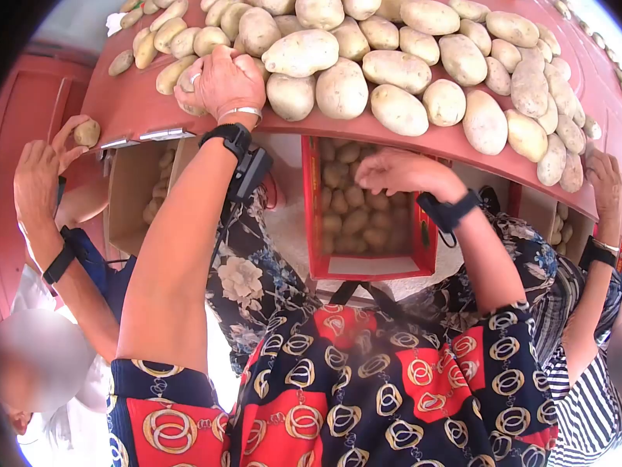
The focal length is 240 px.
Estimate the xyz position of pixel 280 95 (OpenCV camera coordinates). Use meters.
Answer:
(-0.036, -0.155, 0.234)

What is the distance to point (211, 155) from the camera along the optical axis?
197mm

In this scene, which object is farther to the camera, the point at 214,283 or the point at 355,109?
the point at 214,283

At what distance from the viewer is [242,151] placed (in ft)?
0.75

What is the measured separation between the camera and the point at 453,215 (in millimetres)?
251

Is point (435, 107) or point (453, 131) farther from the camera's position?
point (453, 131)

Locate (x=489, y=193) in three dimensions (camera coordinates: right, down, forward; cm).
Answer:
(56.1, -13.8, 59.9)

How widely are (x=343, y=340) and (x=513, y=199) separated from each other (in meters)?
0.76

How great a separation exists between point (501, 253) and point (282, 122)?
0.32 m

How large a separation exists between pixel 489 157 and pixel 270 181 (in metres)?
0.53

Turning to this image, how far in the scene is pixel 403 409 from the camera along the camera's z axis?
0.532 feet

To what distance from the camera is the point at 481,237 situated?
22.7 cm

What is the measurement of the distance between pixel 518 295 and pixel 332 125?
31.7 centimetres

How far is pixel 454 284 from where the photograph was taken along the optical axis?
1.137 ft

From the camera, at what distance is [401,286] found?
2.375ft

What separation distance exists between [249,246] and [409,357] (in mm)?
239

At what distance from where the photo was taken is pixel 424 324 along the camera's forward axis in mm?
350

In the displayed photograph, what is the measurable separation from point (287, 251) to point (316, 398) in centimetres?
58.1

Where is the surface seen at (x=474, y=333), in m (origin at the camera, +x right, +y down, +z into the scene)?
(0.197, 0.118, 0.221)

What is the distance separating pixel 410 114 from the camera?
0.23 m
